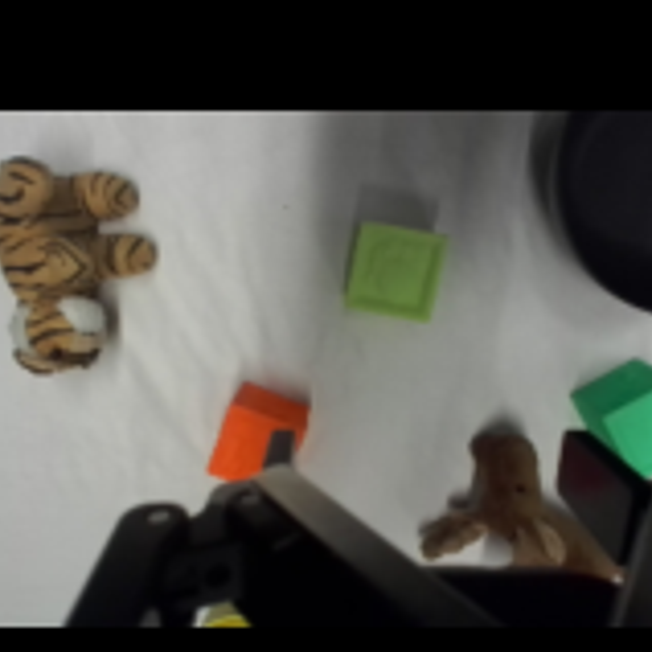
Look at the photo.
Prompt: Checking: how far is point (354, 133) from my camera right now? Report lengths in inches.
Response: 13.8 inches

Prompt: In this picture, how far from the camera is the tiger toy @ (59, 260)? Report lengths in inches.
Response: 11.4 inches

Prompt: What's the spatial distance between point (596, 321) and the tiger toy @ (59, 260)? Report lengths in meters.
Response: 0.361 meters

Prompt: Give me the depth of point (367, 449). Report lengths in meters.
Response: 0.386 meters

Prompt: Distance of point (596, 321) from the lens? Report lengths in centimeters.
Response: 36.6 centimeters

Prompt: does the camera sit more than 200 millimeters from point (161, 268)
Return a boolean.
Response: true

